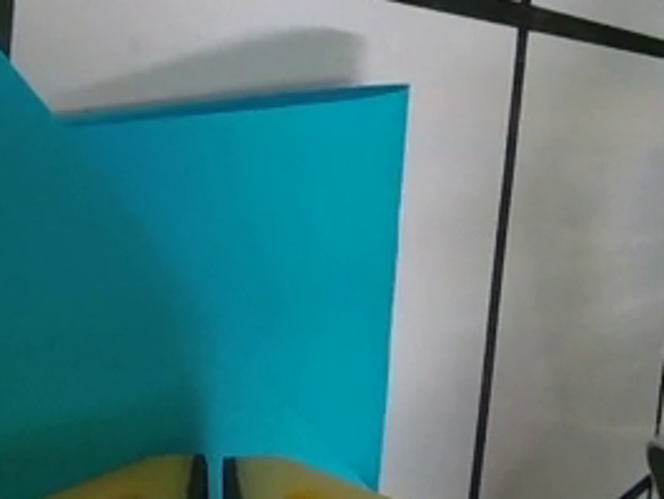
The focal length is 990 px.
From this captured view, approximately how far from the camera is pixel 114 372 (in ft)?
0.281

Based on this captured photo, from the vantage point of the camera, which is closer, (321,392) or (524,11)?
(321,392)

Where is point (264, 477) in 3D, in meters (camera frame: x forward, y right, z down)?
(0.086, -0.006, 0.019)

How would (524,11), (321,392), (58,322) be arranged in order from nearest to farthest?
(58,322), (321,392), (524,11)

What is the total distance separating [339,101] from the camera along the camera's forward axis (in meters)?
0.107

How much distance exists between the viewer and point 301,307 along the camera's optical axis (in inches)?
4.23

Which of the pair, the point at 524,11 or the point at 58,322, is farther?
the point at 524,11

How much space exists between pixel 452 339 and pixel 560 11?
0.058m

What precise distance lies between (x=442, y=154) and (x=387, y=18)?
0.024 meters

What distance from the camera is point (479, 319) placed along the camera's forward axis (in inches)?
6.28

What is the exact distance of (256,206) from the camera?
0.099m

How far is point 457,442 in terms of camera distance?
16.0cm

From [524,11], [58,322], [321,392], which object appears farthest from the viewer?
[524,11]

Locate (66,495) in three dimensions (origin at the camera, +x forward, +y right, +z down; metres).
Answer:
(0.081, -0.022, 0.020)

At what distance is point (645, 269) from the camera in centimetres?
22.6

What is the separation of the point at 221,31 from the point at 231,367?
0.033m

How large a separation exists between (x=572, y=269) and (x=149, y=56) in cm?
11.9

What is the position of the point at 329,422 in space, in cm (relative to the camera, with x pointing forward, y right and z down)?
(11.6, -0.1, 1.9)

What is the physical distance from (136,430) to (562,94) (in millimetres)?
109

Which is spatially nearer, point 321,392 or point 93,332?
point 93,332

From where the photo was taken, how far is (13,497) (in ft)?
0.264

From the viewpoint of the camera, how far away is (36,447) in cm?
8.1
